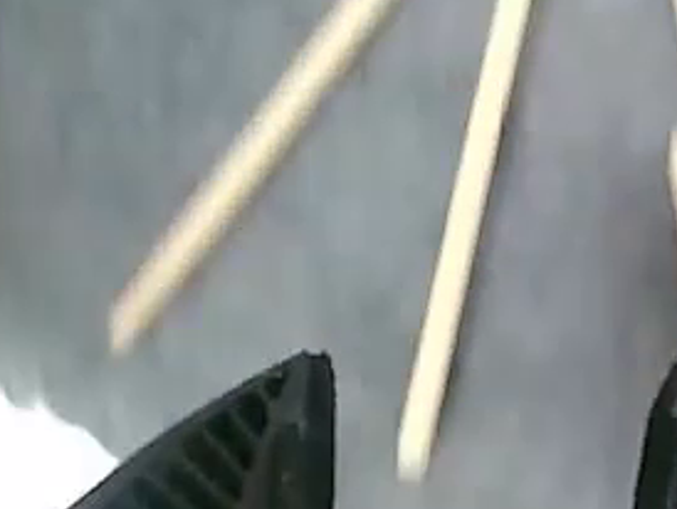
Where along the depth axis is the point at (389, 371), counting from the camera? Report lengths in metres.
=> ~0.198 m.
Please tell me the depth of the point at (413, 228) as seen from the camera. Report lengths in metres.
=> ~0.197 m.
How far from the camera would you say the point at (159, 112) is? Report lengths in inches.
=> ~7.9 in.
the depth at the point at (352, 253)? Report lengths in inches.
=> ~7.8 in.
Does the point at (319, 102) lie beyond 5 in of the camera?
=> Yes.
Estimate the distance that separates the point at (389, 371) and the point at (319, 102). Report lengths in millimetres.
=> ~49 mm.
